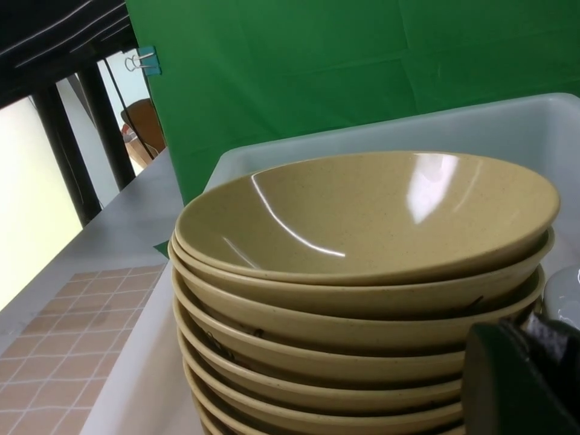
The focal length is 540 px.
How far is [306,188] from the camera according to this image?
417 millimetres

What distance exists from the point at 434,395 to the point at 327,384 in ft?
0.154

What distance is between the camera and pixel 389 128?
650 mm

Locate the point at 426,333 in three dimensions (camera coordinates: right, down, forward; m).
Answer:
(0.059, 0.050, 0.232)

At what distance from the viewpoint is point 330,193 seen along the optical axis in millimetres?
415

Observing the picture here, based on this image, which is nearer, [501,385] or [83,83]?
[501,385]

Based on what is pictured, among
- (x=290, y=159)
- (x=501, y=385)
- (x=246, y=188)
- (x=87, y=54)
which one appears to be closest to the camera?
(x=501, y=385)

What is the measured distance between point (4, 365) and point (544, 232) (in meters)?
0.590

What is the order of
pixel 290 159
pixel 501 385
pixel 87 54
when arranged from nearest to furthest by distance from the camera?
pixel 501 385 → pixel 290 159 → pixel 87 54

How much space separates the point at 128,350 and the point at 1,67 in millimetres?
696

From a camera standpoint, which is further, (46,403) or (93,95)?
(93,95)

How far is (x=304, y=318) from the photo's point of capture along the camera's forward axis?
23.2cm

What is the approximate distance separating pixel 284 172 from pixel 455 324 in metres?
0.215

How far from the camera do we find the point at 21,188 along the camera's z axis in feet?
3.790

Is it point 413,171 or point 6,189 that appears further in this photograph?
point 6,189

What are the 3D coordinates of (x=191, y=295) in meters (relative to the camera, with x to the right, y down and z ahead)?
(-0.051, 0.041, 0.286)

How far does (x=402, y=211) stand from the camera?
0.398 metres

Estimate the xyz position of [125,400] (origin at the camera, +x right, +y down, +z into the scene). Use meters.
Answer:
(-0.092, 0.103, 0.310)

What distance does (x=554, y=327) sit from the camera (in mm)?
105

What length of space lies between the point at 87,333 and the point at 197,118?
291 millimetres

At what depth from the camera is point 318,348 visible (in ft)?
0.786

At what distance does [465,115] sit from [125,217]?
23.27 inches

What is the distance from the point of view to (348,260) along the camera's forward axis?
391 mm
